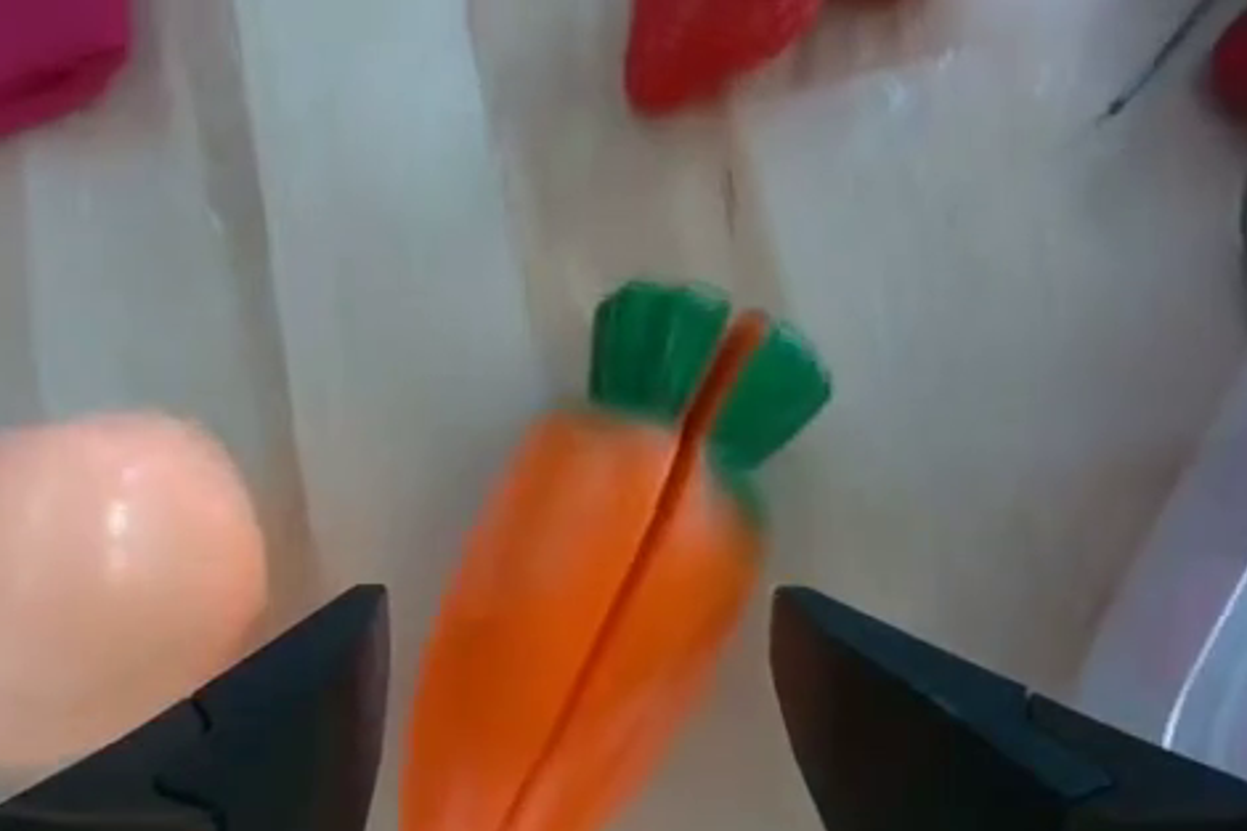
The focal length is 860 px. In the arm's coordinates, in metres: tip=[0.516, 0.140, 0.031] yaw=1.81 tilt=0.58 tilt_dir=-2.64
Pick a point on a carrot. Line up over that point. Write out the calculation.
Carrot: at (590, 625)
Spot straight below the gripper: (611, 627)
Error right in the picture ≈ -0.003 m
Error up in the picture ≈ 0.001 m
Picture right, in the arm's axes = (cos(yaw), sin(yaw)) = (cos(1.81), sin(1.81)) = (-0.237, 0.972)
Picture up, in the arm's axes = (-sin(yaw), cos(yaw)) = (-0.972, -0.237)
Move = error right * picture right + error up * picture up = -0.003 * (-0.237, 0.972) + 0.001 * (-0.972, -0.237) = (0.000, -0.003) m
Goal = tip + move = (0.516, 0.140) + (0.000, -0.003) = (0.516, 0.137) m
Length of the move = sqrt(0.000^2 + (-0.003)^2) = 0.003 m
Already lined up (within 0.02 m)? 0.003 < 0.02, so yes
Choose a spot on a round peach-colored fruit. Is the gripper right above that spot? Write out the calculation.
Round peach-colored fruit: at (62, 585)
Spot straight below the gripper: (611, 627)
Error right in the picture ≈ -0.082 m
Error up in the picture ≈ 0.007 m
Picture right, in the arm's axes = (cos(yaw), sin(yaw)) = (cos(1.81), sin(1.81)) = (-0.237, 0.972)
Picture up, in the arm's axes = (-sin(yaw), cos(yaw)) = (-0.972, -0.237)
Move = error right * picture right + error up * picture up = -0.082 * (-0.237, 0.972) + 0.007 * (-0.972, -0.237) = (0.013, -0.081) m
Goal = tip + move = (0.516, 0.140) + (0.013, -0.081) = (0.529, 0.059) m
Length of the move = sqrt(0.013^2 + (-0.081)^2) = 0.082 m
Lined up (within 0.02 m)? 0.082 >= 0.02, so no
